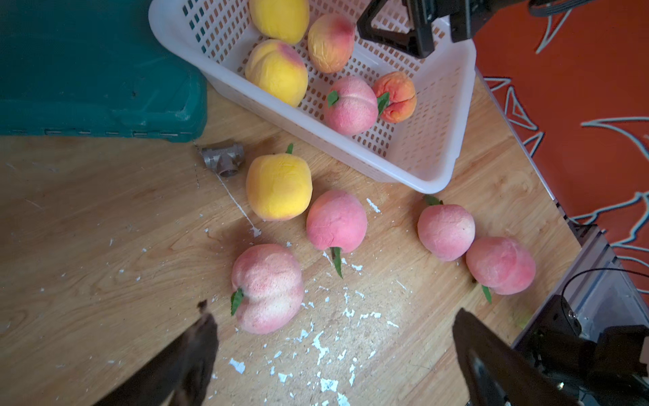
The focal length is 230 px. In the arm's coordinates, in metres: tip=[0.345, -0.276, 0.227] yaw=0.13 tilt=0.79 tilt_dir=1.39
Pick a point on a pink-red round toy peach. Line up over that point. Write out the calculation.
Pink-red round toy peach: at (267, 274)
Going straight down, the gripper lands at: (286, 291)
Error right in the picture ≈ -0.019 m
Error up in the picture ≈ 0.016 m
Picture right, in the arm's axes = (cos(yaw), sin(yaw)) = (cos(0.13), sin(0.13)) = (0.992, 0.130)
Picture up, in the arm's axes = (-sin(yaw), cos(yaw)) = (-0.130, 0.992)
Move = error right · picture right + error up · picture up = -0.019 · (0.992, 0.130) + 0.016 · (-0.130, 0.992) = (-0.021, 0.013) m
Goal = tip + move = (0.345, -0.276) + (-0.021, 0.013) = (0.324, -0.263) m
Length of the move = √((-0.021)² + 0.013²) = 0.025 m
Lined up before the move (within 0.02 m)? 0.025 ≥ 0.02, so no
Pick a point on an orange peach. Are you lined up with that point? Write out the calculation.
Orange peach: at (395, 83)
Going straight down, the gripper lands at: (286, 291)
Error right in the picture ≈ 0.140 m
Error up in the picture ≈ 0.253 m
Picture right, in the arm's axes = (cos(yaw), sin(yaw)) = (cos(0.13), sin(0.13)) = (0.992, 0.130)
Picture up, in the arm's axes = (-sin(yaw), cos(yaw)) = (-0.130, 0.992)
Move = error right · picture right + error up · picture up = 0.140 · (0.992, 0.130) + 0.253 · (-0.130, 0.992) = (0.106, 0.269) m
Goal = tip + move = (0.345, -0.276) + (0.106, 0.269) = (0.451, -0.007) m
Length of the move = √(0.106² + 0.269²) = 0.289 m
Lined up (within 0.02 m)? 0.289 ≥ 0.02, so no
